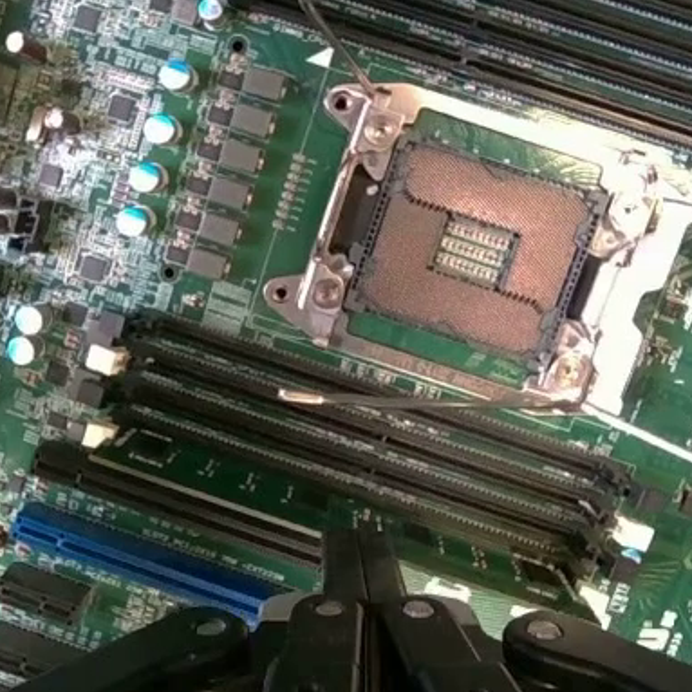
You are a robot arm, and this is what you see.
To grasp the cpu socket at (517, 266), what opening width is needed? In centimeters, please.
=> 8.7
What's the camera's distance to the cpu socket at (517, 266)? In centimeters, please.
=> 19.7
